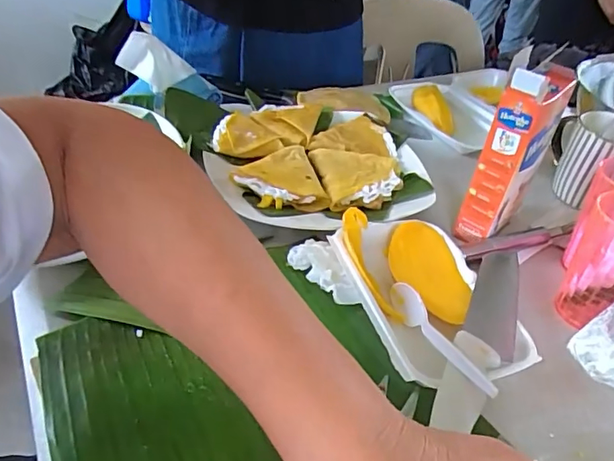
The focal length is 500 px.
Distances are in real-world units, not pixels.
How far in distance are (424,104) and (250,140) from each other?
0.911ft

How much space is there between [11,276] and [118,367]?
11.1 cm

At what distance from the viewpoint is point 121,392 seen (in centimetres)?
32.1

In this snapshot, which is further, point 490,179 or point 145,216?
point 490,179

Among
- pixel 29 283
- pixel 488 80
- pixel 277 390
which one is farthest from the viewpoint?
pixel 488 80

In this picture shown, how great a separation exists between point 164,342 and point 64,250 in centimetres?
10.4

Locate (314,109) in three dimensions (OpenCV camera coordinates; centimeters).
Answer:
(1.0, -15.0, 63.1)

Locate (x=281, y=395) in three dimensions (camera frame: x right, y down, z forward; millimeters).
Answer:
(-11, 68, 207)

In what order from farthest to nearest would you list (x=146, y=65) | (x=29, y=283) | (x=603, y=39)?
1. (x=603, y=39)
2. (x=146, y=65)
3. (x=29, y=283)

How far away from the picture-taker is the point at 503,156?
1.449 feet

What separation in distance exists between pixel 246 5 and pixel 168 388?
638 millimetres

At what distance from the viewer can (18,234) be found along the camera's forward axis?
236 mm

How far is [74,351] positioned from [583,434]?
1.120ft

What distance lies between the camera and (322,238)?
1.510ft

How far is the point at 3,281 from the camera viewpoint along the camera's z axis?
245mm

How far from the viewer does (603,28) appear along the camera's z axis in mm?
1120

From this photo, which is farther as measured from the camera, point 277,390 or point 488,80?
point 488,80

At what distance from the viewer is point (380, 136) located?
0.599 metres

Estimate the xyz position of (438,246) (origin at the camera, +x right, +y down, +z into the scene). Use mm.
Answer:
(118, 14, 447)

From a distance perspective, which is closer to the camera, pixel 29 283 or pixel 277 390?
pixel 277 390

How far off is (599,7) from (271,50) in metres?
0.802

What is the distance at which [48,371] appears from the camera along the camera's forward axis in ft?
1.072

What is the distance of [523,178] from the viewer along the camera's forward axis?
1.543 ft
